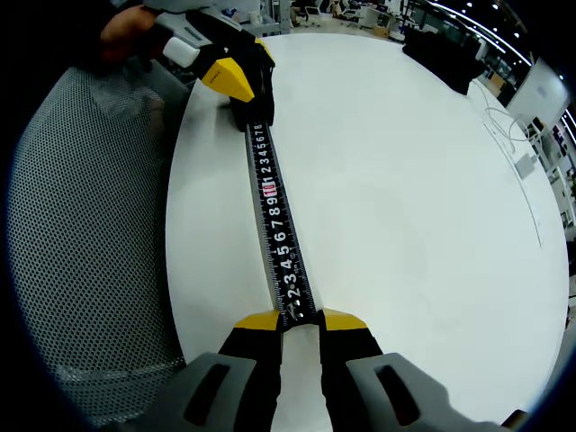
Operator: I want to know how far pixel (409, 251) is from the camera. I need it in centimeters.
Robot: It's 13.9 centimeters away.
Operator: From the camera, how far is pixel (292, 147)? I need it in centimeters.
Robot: The camera is 17.7 centimeters from pixel (292, 147).
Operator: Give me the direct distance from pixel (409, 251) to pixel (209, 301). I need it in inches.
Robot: Just about 6.6 inches.
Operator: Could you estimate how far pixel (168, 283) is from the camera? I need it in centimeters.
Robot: Approximately 13.4 centimeters.
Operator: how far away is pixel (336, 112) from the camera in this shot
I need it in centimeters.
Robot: The camera is 19.7 centimeters from pixel (336, 112).
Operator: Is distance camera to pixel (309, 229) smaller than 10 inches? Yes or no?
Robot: yes
